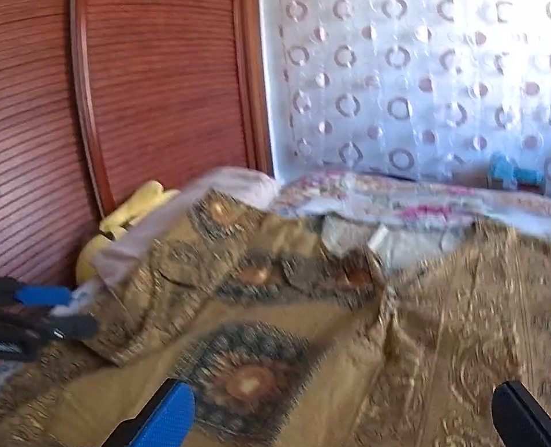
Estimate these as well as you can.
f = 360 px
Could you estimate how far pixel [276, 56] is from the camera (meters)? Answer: It's 2.103 m away.
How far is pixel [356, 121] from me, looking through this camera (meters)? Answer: Maybe 2.020 m.
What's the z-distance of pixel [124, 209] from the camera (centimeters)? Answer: Its depth is about 82.7 cm.
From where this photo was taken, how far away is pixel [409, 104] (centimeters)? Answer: The depth is 181.7 cm.
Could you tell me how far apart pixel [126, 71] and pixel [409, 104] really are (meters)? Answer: About 1.511 m apart.
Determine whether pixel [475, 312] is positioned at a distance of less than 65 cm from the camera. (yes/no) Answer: yes
